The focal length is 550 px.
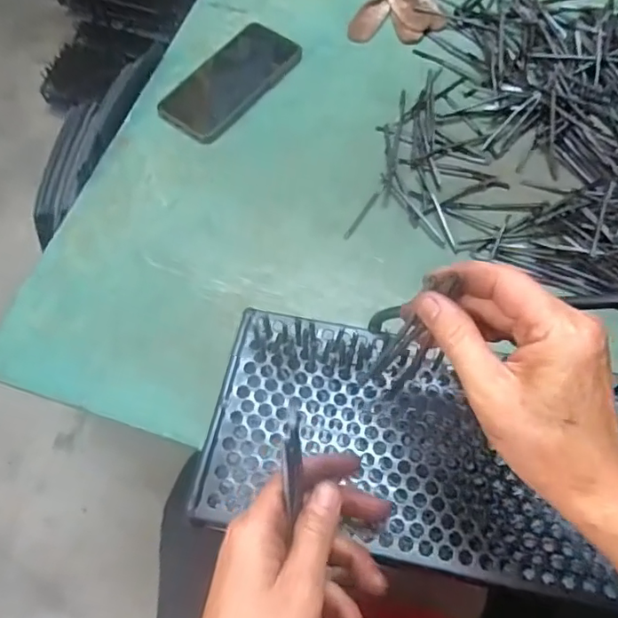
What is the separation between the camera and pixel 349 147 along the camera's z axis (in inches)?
22.17

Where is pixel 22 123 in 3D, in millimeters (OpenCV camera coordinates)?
(-728, -471, 1405)

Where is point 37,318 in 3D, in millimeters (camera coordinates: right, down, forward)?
(-237, 8, 482)

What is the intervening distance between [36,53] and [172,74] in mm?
1130

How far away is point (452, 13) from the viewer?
2.098ft

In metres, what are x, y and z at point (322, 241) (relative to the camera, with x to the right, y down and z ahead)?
(0.013, -0.064, 0.517)

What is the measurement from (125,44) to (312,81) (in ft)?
3.194

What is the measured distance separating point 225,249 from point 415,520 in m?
0.286

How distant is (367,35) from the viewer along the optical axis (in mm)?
634

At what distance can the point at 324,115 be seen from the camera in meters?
0.584

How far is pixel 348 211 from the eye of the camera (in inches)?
20.83

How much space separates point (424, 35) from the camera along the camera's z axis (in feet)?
2.059

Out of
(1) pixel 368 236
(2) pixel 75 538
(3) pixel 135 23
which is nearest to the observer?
(1) pixel 368 236

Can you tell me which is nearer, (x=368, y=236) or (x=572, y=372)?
(x=572, y=372)

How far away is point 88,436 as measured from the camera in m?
1.054

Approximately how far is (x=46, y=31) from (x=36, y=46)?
0.195 feet

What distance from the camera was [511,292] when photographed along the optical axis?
25.5 centimetres

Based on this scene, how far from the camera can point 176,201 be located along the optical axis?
53.7 cm

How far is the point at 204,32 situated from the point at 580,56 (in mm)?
415

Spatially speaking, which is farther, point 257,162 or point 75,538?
point 75,538

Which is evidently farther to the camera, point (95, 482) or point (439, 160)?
point (95, 482)

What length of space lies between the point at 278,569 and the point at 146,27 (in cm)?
137.9

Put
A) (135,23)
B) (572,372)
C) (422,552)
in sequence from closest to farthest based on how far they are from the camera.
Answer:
(572,372) → (422,552) → (135,23)
